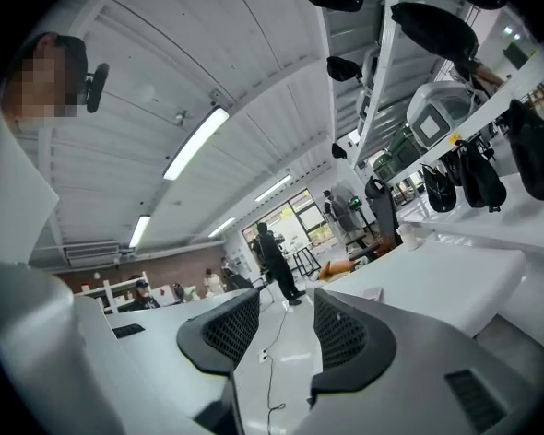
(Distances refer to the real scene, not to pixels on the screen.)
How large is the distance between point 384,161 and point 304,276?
329.8cm

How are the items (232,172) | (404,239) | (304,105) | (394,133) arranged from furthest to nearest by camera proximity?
(232,172), (304,105), (394,133), (404,239)

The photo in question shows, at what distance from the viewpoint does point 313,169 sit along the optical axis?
463.7cm

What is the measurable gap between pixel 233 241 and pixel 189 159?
3468mm

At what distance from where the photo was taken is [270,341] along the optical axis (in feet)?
4.600

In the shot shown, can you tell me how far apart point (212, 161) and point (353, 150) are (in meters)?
4.551

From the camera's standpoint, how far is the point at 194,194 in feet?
9.492

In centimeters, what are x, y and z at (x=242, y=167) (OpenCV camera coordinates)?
(-63.6, -109.0, 293.2)

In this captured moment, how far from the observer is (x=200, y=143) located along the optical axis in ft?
4.892

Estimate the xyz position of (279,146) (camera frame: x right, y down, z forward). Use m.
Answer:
(0.153, -1.541, 2.867)

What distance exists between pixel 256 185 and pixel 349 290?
3.302 m

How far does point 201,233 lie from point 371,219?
5368 mm

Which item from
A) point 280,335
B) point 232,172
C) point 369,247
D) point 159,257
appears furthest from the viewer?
point 159,257

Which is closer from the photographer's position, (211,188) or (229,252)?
(211,188)

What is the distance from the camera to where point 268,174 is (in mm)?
3425

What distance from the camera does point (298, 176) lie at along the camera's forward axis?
15.269ft

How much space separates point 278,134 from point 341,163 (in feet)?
9.523

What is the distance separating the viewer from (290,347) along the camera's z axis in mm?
1094

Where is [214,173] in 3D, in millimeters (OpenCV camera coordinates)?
(-1153, -875, 2649)

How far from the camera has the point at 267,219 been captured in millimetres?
4918

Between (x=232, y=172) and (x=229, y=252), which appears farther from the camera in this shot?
(x=229, y=252)

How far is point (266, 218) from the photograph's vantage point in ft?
16.162
